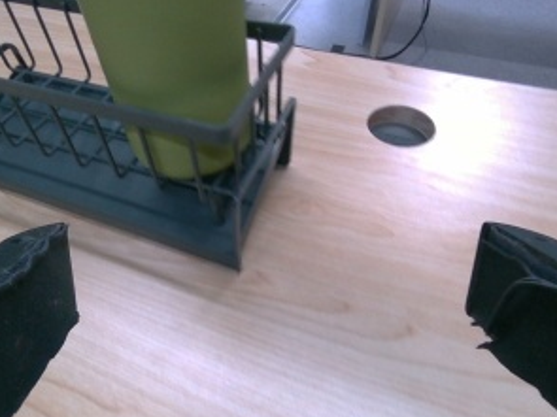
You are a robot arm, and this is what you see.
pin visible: NO
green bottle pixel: <167, 50>
